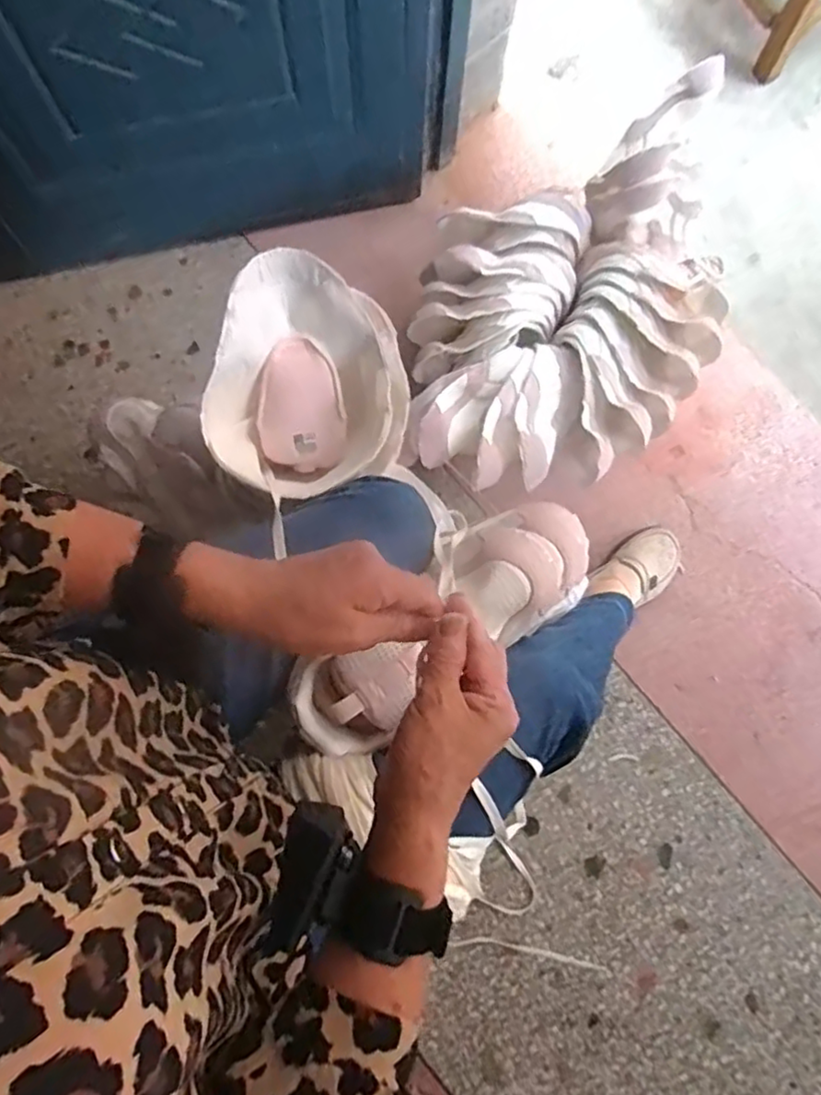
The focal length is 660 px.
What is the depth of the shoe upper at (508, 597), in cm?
55.7
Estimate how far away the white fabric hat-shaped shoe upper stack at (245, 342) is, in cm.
60.5
